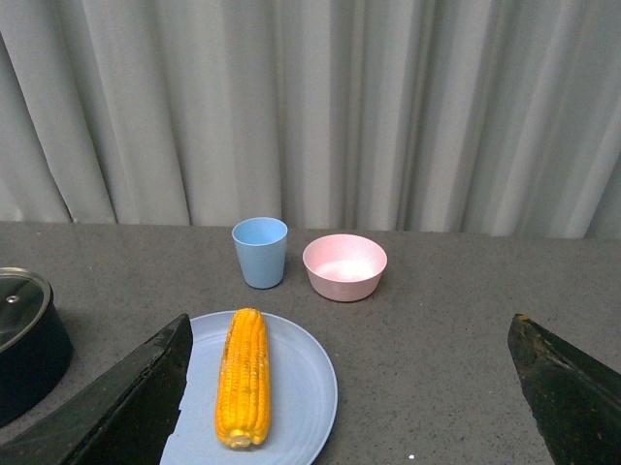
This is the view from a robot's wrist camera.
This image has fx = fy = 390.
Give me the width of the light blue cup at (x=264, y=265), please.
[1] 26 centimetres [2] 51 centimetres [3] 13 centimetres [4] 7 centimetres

[4] 7 centimetres

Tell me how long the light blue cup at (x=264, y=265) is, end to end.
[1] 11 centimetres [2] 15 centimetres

[1] 11 centimetres

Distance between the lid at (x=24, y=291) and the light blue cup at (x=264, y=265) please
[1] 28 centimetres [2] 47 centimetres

[1] 28 centimetres

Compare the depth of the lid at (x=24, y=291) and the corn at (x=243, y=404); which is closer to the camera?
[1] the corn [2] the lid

[1] the corn

